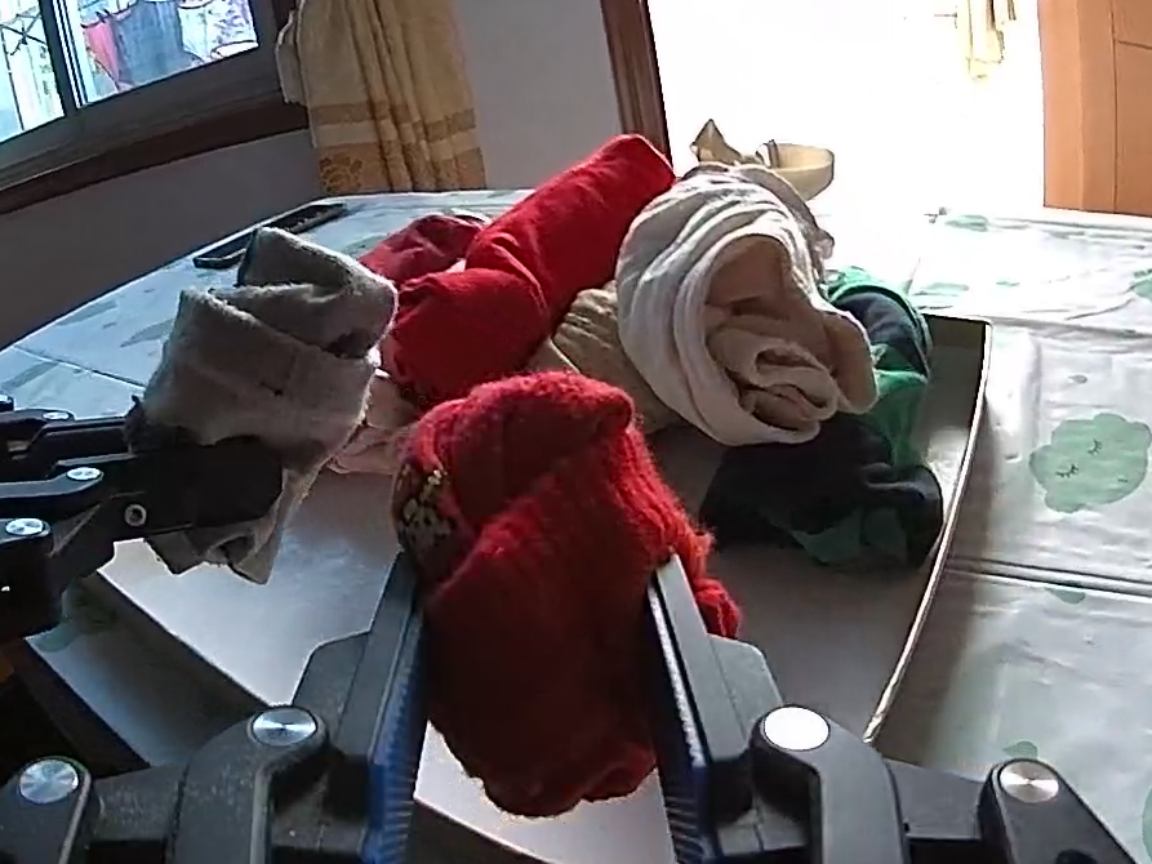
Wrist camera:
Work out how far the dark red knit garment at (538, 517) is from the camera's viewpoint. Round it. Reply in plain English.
Approximately 11 centimetres.
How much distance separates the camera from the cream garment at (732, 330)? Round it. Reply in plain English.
Maybe 21 centimetres.
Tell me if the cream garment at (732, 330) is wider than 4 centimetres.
yes
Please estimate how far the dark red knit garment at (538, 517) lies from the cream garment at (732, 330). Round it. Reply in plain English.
Somewhere around 12 centimetres.
